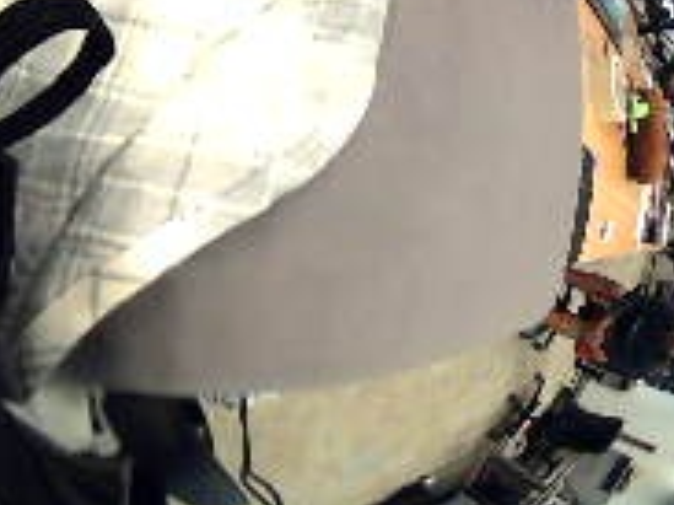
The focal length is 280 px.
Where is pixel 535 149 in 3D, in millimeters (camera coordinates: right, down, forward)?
(134, -63, 156)

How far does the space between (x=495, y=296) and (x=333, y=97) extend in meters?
0.16

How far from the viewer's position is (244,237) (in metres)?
0.09

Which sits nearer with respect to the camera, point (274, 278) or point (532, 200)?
point (274, 278)

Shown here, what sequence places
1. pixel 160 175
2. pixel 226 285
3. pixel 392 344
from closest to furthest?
1. pixel 160 175
2. pixel 226 285
3. pixel 392 344

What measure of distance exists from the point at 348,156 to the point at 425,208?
46 millimetres

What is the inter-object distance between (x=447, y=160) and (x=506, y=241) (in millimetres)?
76

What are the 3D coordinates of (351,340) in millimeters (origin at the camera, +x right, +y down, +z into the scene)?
(6, 40, 129)

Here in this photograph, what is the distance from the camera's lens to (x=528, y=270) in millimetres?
183

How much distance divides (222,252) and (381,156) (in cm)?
6.9

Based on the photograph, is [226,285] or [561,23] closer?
[226,285]

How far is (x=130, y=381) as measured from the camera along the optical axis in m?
0.09

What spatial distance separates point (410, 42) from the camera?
0.316 feet

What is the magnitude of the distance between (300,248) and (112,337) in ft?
0.25

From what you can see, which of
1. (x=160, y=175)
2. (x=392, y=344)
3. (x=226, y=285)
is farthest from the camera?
(x=392, y=344)

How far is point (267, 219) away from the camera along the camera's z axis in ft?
0.31

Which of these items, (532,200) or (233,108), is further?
(532,200)

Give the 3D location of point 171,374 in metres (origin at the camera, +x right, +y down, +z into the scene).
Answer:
(-0.062, 0.049, 0.098)

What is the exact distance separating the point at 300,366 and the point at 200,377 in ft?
0.13

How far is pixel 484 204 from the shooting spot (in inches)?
5.62

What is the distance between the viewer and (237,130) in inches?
2.82

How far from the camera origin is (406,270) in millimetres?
130

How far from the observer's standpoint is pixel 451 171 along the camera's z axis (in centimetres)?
12.6
